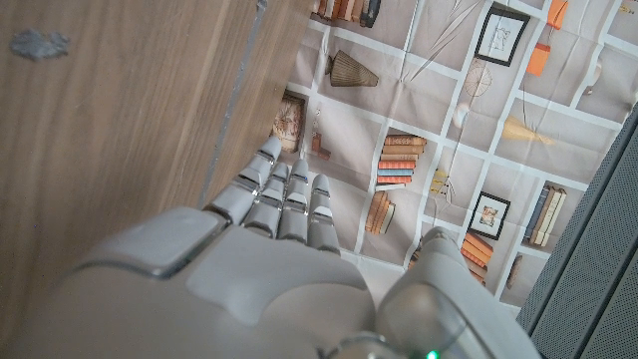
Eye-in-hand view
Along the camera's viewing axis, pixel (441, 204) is 62 centimetres out.
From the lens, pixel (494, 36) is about 54 centimetres away.
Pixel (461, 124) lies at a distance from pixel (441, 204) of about 20 centimetres.
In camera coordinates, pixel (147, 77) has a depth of 17 centimetres.
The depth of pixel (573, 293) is 111 centimetres.
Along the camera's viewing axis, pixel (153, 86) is 17 centimetres out.
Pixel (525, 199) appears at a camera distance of 61 centimetres.
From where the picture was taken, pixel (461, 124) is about 58 centimetres away.
